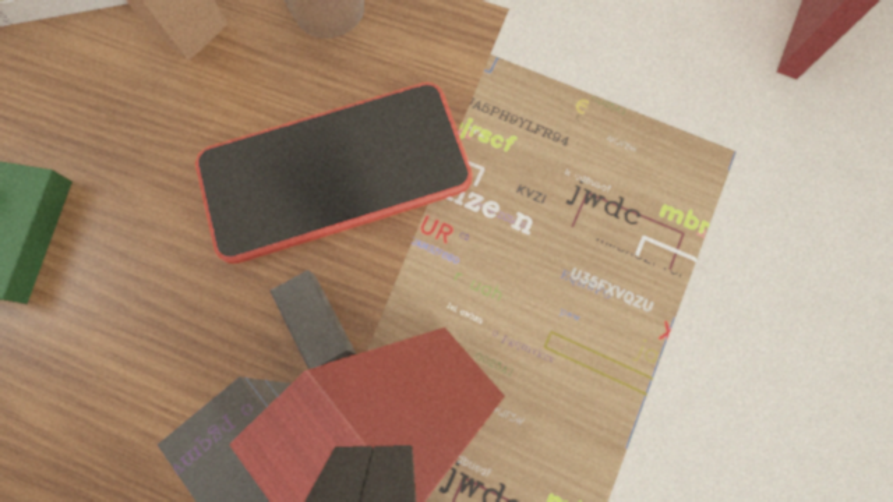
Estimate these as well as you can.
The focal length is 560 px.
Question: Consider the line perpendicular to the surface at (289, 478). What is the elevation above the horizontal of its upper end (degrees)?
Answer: Approximately 72°

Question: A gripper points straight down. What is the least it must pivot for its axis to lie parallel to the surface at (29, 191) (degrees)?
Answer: Approximately 90°

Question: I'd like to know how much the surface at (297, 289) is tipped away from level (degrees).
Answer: Approximately 0°

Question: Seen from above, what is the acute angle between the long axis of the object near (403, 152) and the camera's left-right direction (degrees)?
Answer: Approximately 18°

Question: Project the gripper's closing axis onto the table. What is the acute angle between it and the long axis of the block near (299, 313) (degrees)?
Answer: Approximately 61°

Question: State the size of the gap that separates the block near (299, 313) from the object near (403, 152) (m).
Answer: Approximately 0.020 m

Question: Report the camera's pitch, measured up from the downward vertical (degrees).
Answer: Approximately 15°

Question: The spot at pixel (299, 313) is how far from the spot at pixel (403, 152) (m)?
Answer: Approximately 0.103 m

